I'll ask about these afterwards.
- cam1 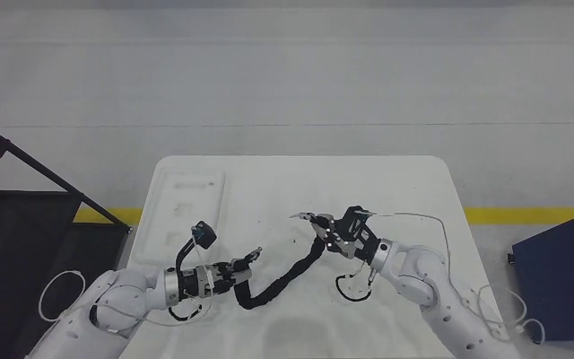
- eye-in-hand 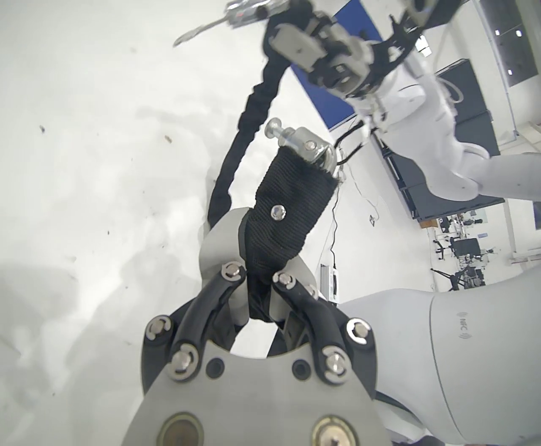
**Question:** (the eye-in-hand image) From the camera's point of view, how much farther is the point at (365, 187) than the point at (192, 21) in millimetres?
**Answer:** 2371

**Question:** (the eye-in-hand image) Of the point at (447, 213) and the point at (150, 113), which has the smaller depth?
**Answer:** point at (150, 113)

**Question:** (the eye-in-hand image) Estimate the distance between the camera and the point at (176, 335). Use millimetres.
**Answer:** 65

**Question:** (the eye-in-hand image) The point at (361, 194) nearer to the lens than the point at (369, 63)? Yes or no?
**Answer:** No

